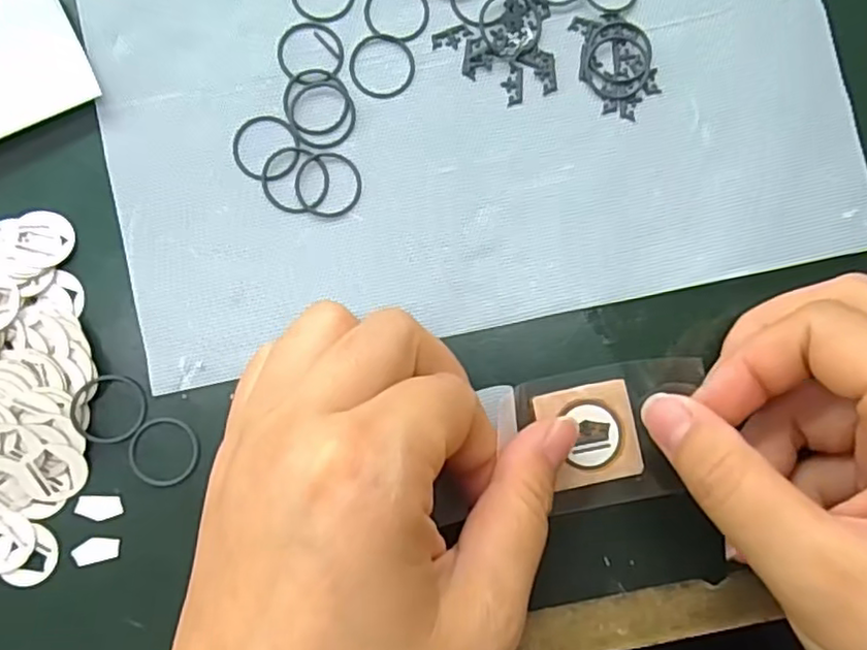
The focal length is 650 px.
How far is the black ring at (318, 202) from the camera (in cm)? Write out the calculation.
Edge pixels: (294, 185), (362, 185)
True span ≈ 2.1 cm
Apparent span = 362 − 294 = 68 px
Distance from the camera = focal length × true span ÷ apparent span = 650 × 2.1 ÷ 68 = 20.1 cm
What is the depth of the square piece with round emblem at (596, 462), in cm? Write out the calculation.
Edge pixels: (577, 386), (599, 483)
True span ≈ 3.0 cm
Apparent span = √((599 − 577)² + (483 − 386)²) = 99 px
Distance from the camera = focal length × true span ÷ apparent span = 650 × 3.0 ÷ 99 = 19.7 cm
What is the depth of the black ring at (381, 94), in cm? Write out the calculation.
Edge pixels: (381, 33), (381, 99)
True span ≈ 2.1 cm
Apparent span = 99 − 33 = 66 px
Distance from the camera = focal length × true span ÷ apparent span = 650 × 2.1 ÷ 66 = 20.7 cm
